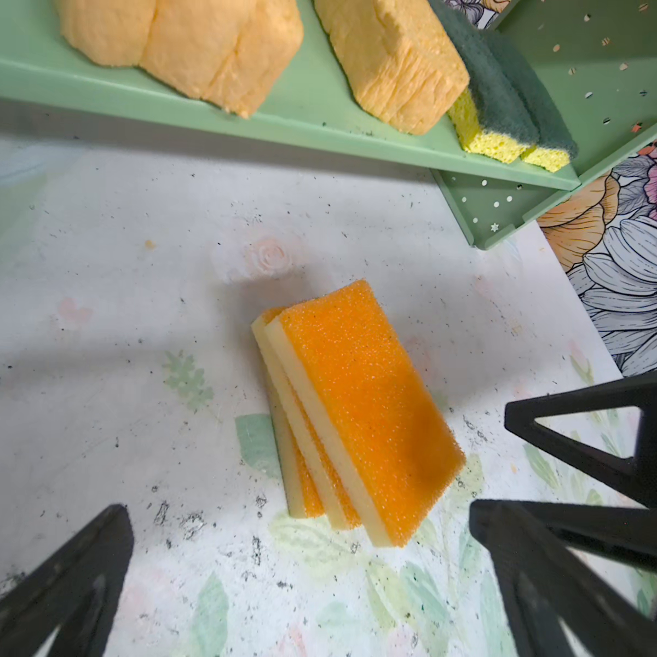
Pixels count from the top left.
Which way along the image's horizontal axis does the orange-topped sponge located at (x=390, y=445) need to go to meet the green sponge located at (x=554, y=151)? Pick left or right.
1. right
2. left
1. right
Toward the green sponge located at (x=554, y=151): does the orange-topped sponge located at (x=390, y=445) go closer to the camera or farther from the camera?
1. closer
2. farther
2. farther
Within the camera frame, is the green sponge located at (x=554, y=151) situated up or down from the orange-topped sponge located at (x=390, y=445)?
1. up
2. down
1. up
